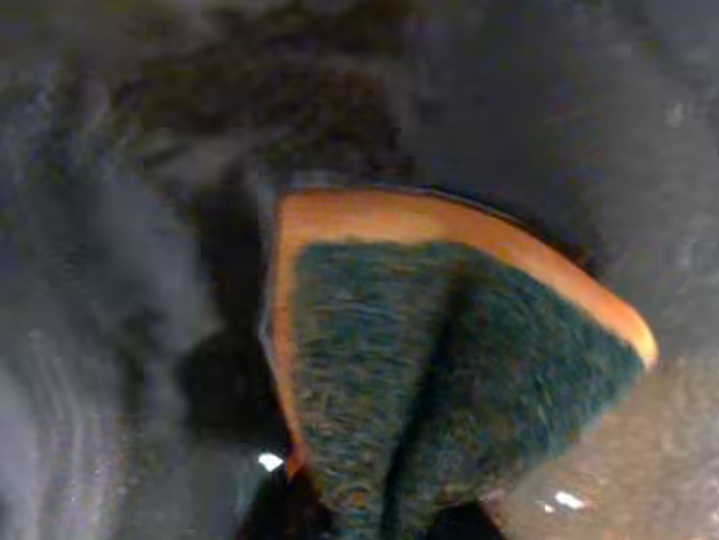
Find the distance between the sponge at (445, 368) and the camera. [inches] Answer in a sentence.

The z-distance from the camera to the sponge at (445, 368) is 3.7 in.

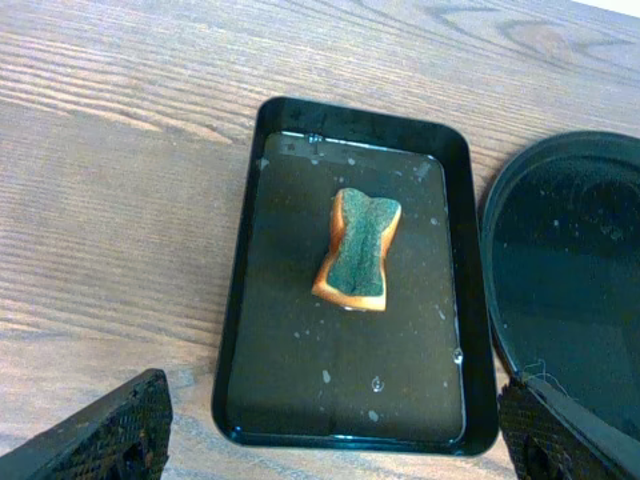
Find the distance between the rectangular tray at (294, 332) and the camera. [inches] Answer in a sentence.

The z-distance from the camera to the rectangular tray at (294, 332) is 12.6 in.

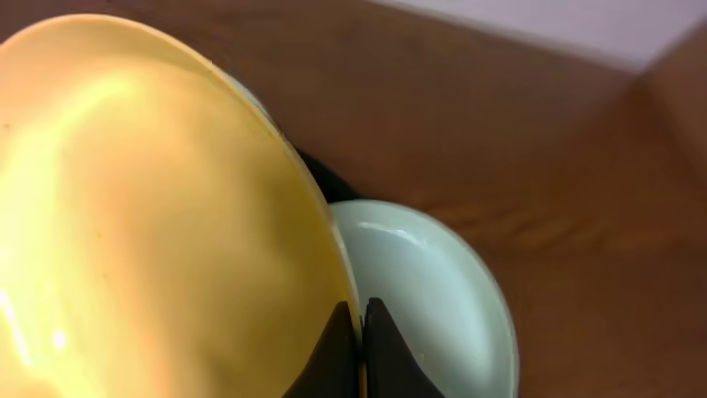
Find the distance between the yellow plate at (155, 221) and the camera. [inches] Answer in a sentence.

The z-distance from the camera to the yellow plate at (155, 221) is 5.3 in.

